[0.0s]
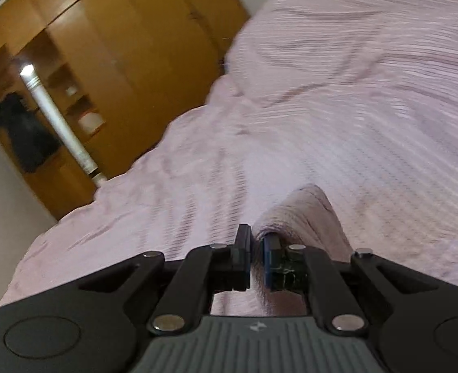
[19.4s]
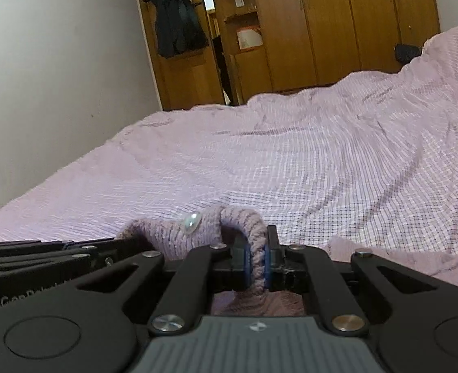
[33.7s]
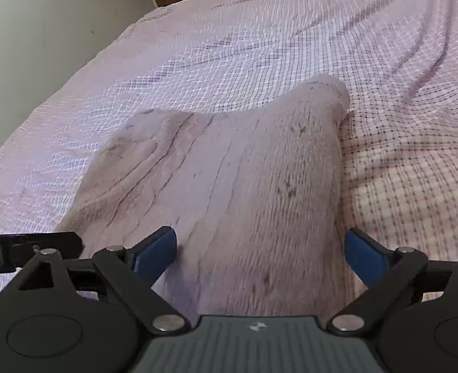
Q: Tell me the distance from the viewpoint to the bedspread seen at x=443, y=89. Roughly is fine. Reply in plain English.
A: The depth is 0.3 m.
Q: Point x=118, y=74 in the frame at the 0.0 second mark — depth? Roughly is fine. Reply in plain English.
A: Around 2.5 m.
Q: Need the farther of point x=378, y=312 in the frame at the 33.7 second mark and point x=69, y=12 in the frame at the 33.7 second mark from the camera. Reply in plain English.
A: I think point x=69, y=12 in the frame at the 33.7 second mark.
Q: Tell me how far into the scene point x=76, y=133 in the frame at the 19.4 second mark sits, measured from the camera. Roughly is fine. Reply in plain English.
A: About 2.2 m.
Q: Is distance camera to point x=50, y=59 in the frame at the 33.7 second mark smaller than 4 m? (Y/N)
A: Y
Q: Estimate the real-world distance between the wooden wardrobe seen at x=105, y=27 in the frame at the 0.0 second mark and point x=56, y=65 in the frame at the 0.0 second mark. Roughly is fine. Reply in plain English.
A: Close to 0.8 m.
